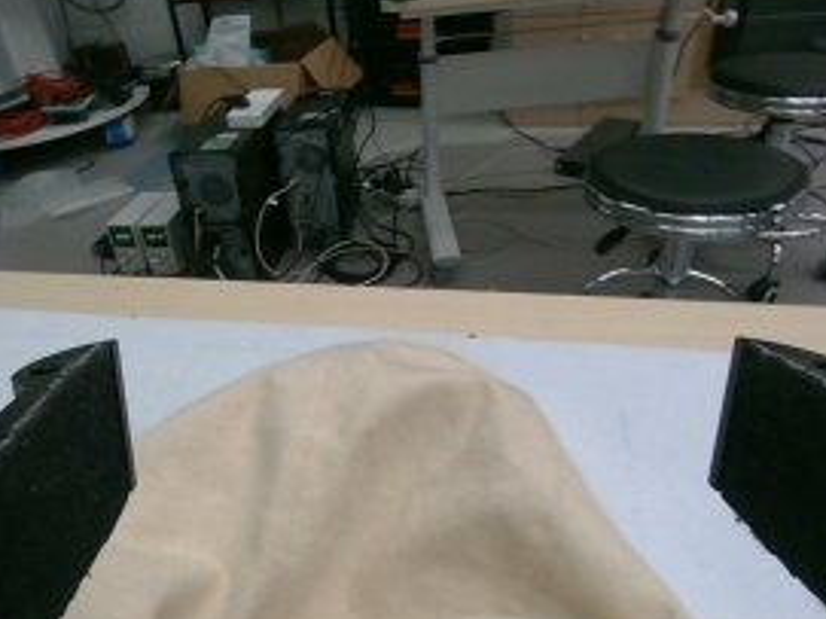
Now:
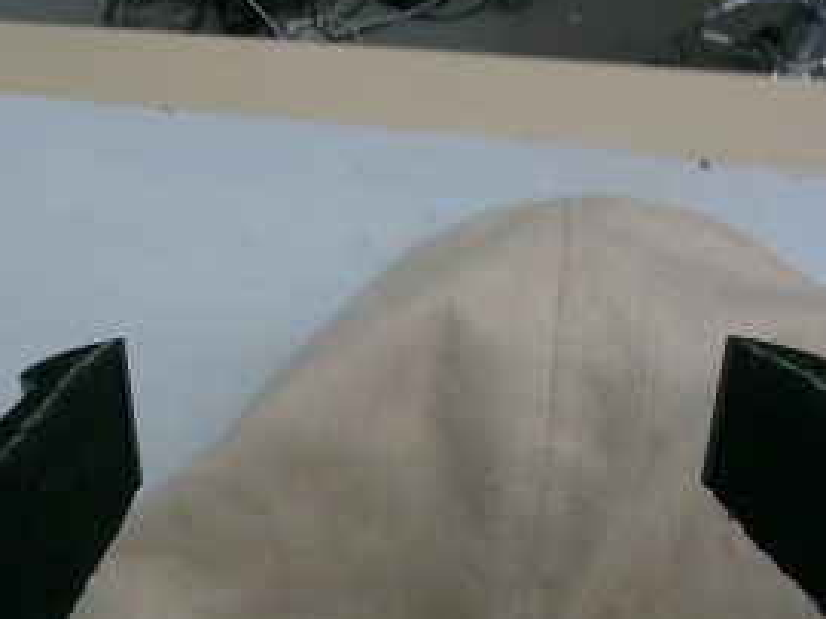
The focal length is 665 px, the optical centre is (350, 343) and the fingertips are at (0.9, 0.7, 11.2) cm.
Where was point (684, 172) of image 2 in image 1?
[458, 340]
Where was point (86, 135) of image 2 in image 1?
[76, 333]
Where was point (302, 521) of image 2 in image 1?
[176, 481]
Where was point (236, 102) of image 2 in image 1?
[182, 313]
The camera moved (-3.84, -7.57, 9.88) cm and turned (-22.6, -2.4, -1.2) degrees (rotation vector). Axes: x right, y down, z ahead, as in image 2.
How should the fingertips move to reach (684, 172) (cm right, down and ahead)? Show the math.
Same point in image 1: (458, 340)
Lens distortion: small
With the camera's turn undone = (458, 340) rotated by (22.6, 2.4, 1.2) degrees = (501, 64)
Shift in x = 501 − 684 = -183 px
Pixels from centre = 501 − 350 = 151 px
Depth = (focal length × move right − pixels from centre × move ahead) ÷ shift = (665 × (-3.84) − 151 × 9.88) ÷ (-183) = (-2553.6 − 1491.88) ÷ (-183) = -4045.48 ÷ (-183) = 22.1 cm
Right of the camera = (x − centre x) × depth ÷ focal length = (684 − 350) × 22.1 ÷ 665 = 11.1 cm
Down from the camera = (y − centre y) × depth ÷ focal length = (172 − 343) × 22.1 ÷ 665 = -5.7 cm
From the fingertips = (right, down, depth) − fingertips = (11.1, -5.7, 22.1) − (0.9, 0.7, 11.2) = (10.2, -6.4, 10.9) cm
Would closing now pinch that exact spot? no
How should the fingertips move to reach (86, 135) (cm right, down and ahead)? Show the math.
Same point in image 1: (76, 333)
Lens distortion: small
With the camera's turn undone = (76, 333) rotated by (22.6, 2.4, 1.2) degrees = (88, 51)
Shift in y = 51 − 135 = -84 px
Pixels from centre = 51 − 343 = -292 px
Depth = (focal length × move down − pixels from centre × move ahead) ÷ shift = (665 × (-7.57) − (-292) × 9.88) ÷ (-84) = (-5034.05 − (-2884.96)) ÷ (-84) = -2149.09 ÷ (-84) = 25.6 cm
Right of the camera = (x − centre x) × depth ÷ focal length = (86 − 350) × 25.6 ÷ 665 = -10.2 cm
Down from the camera = (y − centre y) × depth ÷ focal length = (135 − 343) × 25.6 ÷ 665 = -8.0 cm
From the fingertips = (right, down, depth) − fingertips = (-10.2, -8.0, 25.6) − (0.9, 0.7, 11.2) = (-11.1, -8.7, 14.4) cm
Would closing now pinch that exact spot? no
